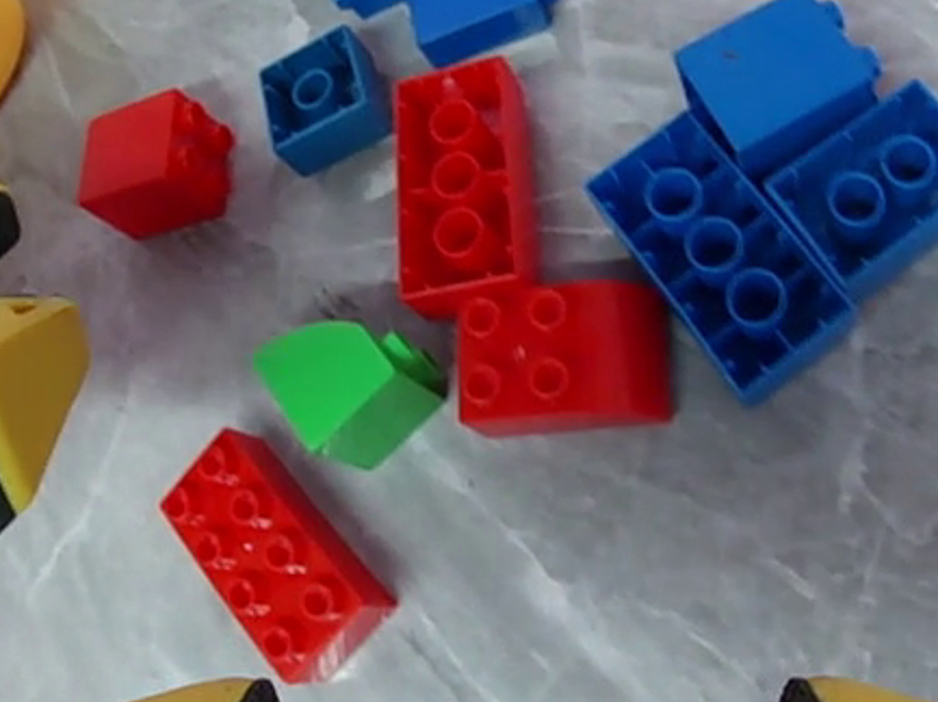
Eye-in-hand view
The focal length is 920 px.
How much jaw opening does the long green lego at x=354, y=393 require?
[A] 1.1 cm
[B] 3.9 cm
[C] 2.1 cm
[D] 0.6 cm

B

Estimate how far from the lens the long green lego at x=354, y=393 is.
[A] 21.0 cm
[B] 44.9 cm

A

